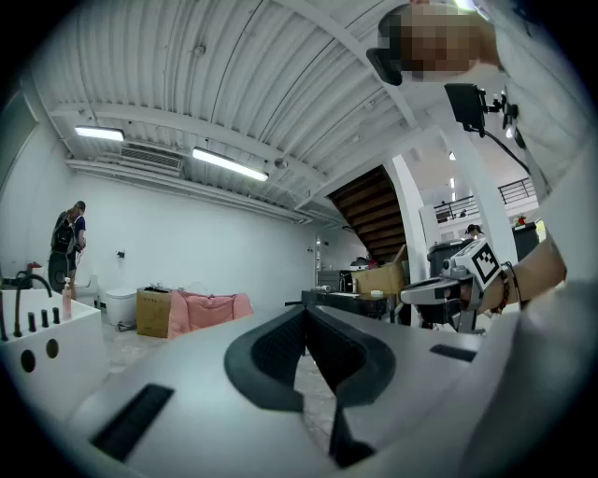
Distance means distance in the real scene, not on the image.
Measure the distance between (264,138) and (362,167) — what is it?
4.971 feet

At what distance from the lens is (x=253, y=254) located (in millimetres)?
3004

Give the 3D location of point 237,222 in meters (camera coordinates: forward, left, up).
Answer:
(2.965, 1.419, 0.303)

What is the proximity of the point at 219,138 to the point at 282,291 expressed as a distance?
3150mm

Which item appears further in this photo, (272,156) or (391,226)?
(391,226)

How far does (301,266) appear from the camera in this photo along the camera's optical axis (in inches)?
143.99

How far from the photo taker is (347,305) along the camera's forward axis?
117.6cm

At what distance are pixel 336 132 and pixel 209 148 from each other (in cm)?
195.2

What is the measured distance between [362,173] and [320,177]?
0.72m

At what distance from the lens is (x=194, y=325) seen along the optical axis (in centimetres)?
76.6

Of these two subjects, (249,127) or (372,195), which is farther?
(372,195)

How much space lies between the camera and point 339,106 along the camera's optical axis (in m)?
1.31

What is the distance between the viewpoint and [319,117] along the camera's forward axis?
1378 mm

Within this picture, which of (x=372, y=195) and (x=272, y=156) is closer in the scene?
(x=272, y=156)

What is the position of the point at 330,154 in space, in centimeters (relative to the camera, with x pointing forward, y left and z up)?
(205.3, -45.4, 131.1)

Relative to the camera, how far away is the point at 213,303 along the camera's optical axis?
940 mm

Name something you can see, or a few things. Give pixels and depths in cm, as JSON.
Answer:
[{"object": "armchair", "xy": [209, 307], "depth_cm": 90.6}]

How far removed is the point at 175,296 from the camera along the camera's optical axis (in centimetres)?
75.4
